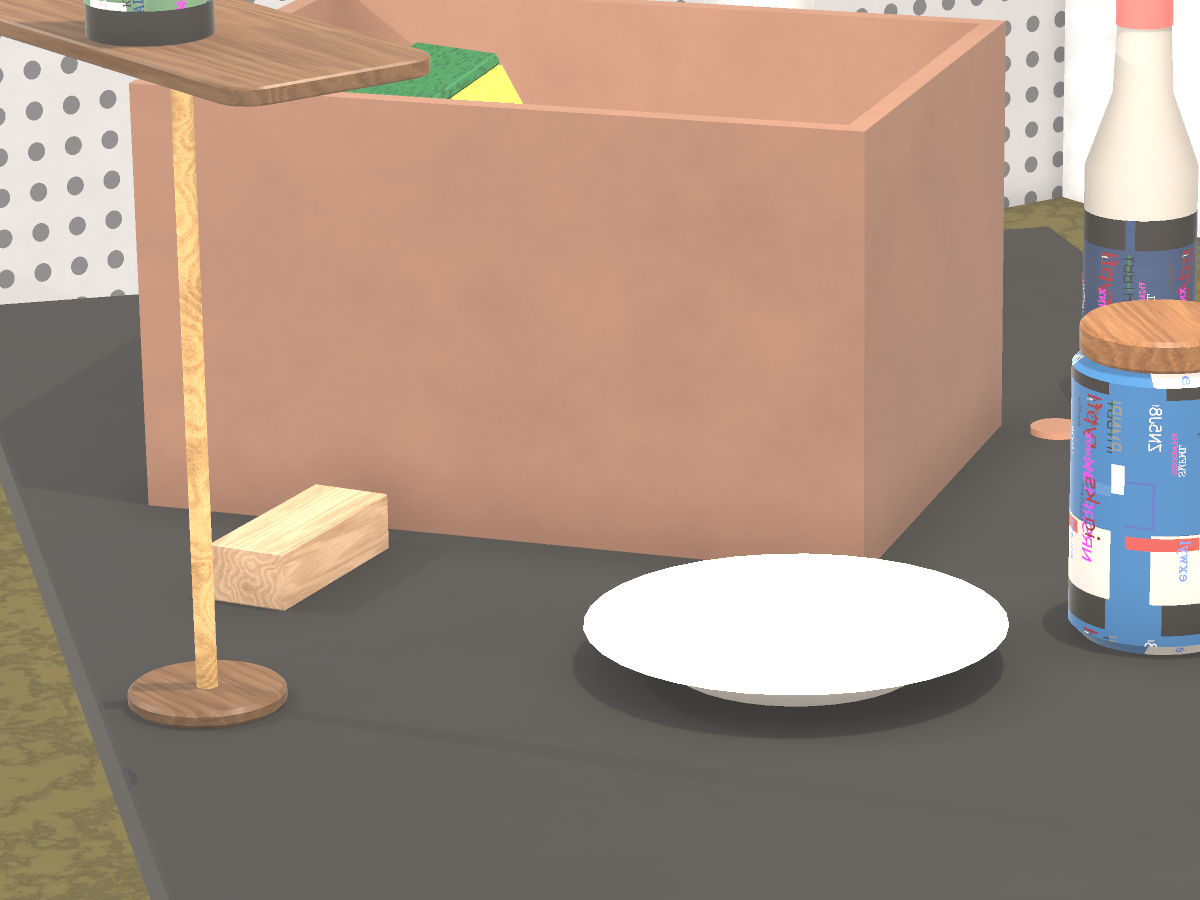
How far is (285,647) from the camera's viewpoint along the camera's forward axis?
7.012 feet

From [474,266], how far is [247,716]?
30.8cm

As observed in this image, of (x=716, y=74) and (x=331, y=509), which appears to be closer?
(x=331, y=509)

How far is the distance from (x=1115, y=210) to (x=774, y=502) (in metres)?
0.302

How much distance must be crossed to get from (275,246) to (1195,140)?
14.191 ft

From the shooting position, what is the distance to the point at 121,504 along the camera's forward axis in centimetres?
234.8

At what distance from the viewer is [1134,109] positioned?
2.405 meters

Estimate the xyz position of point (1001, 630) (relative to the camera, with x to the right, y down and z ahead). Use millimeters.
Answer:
(182, 82, 2086)

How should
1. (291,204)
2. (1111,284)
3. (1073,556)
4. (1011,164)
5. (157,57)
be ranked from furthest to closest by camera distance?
(1011,164)
(1111,284)
(291,204)
(1073,556)
(157,57)

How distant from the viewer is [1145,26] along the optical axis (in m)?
2.393

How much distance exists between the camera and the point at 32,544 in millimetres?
2324

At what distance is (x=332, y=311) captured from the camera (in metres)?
2.280

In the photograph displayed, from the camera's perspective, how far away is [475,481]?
2280 millimetres

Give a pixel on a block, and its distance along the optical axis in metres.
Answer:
(299, 547), 2.191 metres

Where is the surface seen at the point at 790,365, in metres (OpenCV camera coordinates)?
(0.091, -0.041, 2.205)

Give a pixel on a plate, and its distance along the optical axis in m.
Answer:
(796,627), 2.141 m

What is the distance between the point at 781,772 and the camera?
1975 millimetres

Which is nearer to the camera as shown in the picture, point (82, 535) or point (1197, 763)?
point (1197, 763)

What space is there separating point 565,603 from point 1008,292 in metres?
0.605
